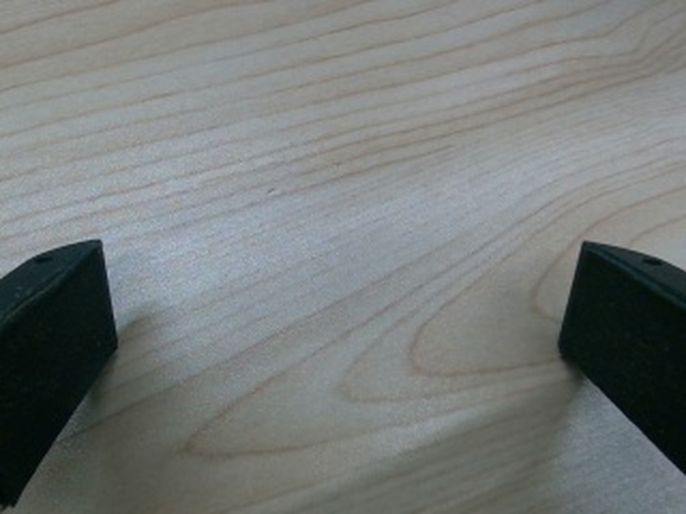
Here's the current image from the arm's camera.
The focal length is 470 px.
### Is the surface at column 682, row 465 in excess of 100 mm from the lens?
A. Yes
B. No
B. No

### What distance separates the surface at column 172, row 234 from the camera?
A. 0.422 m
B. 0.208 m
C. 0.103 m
C. 0.103 m

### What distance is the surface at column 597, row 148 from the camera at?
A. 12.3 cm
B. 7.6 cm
A. 12.3 cm

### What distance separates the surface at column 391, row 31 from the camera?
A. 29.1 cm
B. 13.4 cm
B. 13.4 cm

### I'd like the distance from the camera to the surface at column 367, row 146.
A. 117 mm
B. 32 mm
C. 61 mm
A. 117 mm

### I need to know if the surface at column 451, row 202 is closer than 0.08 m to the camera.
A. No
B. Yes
A. No

